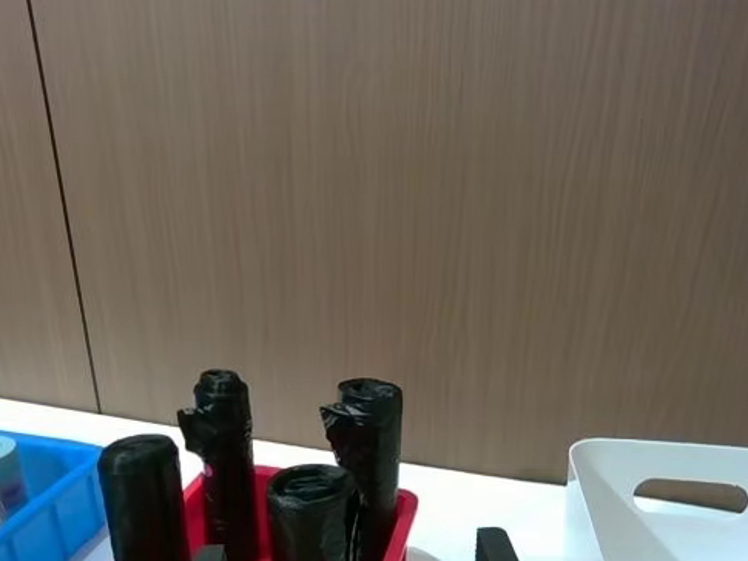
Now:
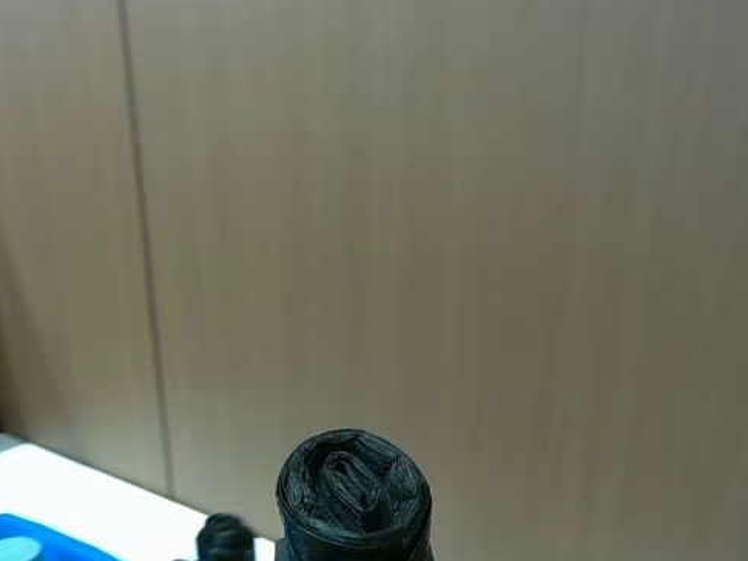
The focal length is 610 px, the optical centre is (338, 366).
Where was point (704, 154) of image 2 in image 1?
[562, 64]
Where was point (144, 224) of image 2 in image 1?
[56, 139]
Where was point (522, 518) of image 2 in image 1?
[435, 368]
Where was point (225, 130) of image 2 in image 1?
[145, 43]
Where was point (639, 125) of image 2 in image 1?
[515, 41]
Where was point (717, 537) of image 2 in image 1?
[578, 354]
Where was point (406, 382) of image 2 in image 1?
[334, 267]
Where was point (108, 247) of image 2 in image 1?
[13, 165]
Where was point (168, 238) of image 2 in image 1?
[85, 152]
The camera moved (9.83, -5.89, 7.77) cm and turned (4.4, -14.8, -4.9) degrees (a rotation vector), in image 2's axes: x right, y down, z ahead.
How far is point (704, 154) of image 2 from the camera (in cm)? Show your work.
Match in image 1: (562, 64)
Lens distortion: small
With the camera's turn undone = (562, 64) rotated by (-4.4, 14.8, 4.9) degrees = (779, 110)
Shift in x = 779 − 704 = 75 px
Pixels from centre = 779 − 338 = 441 px
Depth = (focal length × move right − pixels from centre × move ahead) ÷ shift = (610 × 9.83 − 441 × 7.77) ÷ 75 = (5996.3 − 3426.57) ÷ 75 = 2569.73 ÷ 75 = 34.3 cm
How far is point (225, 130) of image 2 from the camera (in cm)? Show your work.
Match in image 1: (145, 43)
Lens distortion: small
With the camera's turn undone = (145, 43) rotated by (-4.4, 14.8, 4.9) degrees = (336, 105)
Shift in x = 336 − 225 = 111 px
Pixels from centre = 336 − 338 = -2 px
Depth = (focal length × move right − pixels from centre × move ahead) ÷ shift = (610 × 9.83 − (-2) × 7.77) ÷ 111 = (5996.3 − (-15.54)) ÷ 111 = 6011.84 ÷ 111 = 54.2 cm
